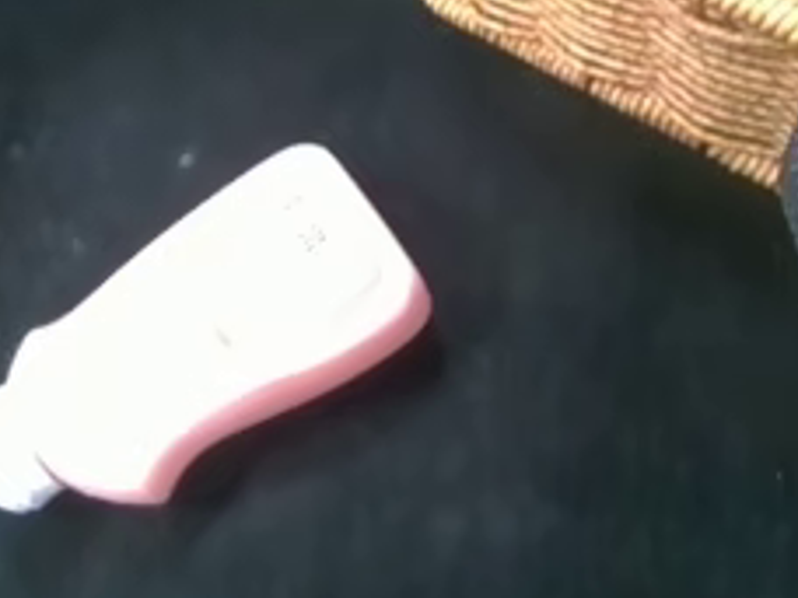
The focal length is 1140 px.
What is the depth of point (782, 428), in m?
0.238
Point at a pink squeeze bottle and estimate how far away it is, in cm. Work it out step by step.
Location: (267, 302)
Opposite edges: (112, 276), (230, 433)
Apparent size = √((230 − 112)² + (433 − 276)²) = 196 px
Actual size ≈ 4.6 cm
Distance = focal length × actual size / apparent size = 1140 × 4.6 / 196 = 26.8 cm
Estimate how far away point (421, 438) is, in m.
0.257
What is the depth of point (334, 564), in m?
0.249
